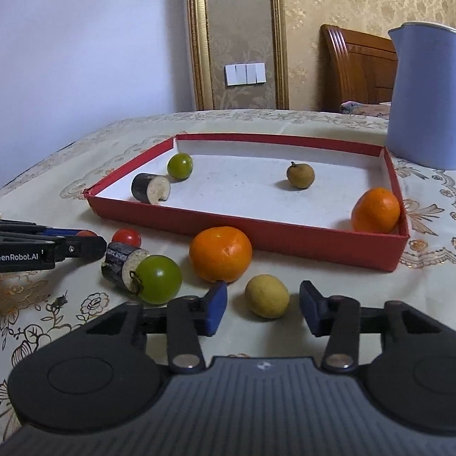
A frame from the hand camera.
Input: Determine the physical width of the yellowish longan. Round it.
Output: About 3 cm, judging by the image.
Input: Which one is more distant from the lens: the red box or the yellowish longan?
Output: The red box, it's more distant.
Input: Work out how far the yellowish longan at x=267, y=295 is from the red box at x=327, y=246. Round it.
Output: Approximately 6 cm.
